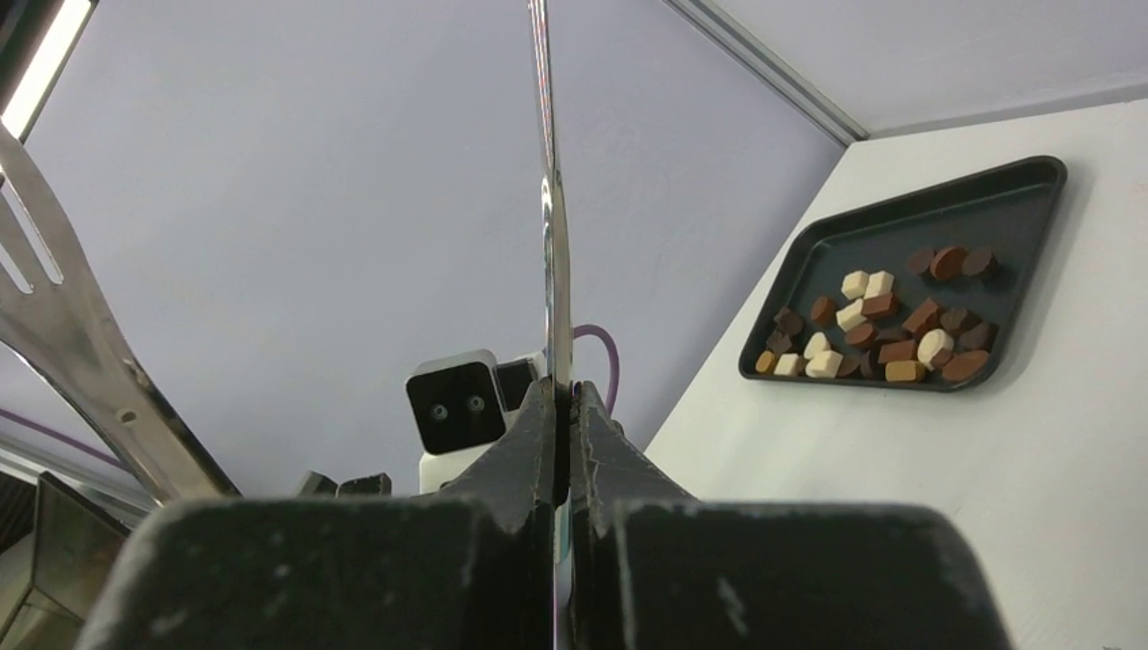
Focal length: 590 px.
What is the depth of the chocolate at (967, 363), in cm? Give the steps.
True size ≈ 3.5 cm
Edges: (950, 380), (982, 349)
Size in pixels = √((982 - 950)² + (380 - 349)²) = 45 px
Distance from the camera = focal length · true size / size in pixels = 590 · 3.5 / 45 = 45.9 cm
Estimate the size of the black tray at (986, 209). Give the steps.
True size ≈ 34.3 cm
Edges: (743, 348), (1037, 260)
Size in pixels = √((1037 - 743)² + (348 - 260)²) = 307 px
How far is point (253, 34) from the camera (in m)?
0.736
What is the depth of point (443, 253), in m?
0.835
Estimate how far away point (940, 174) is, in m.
0.659
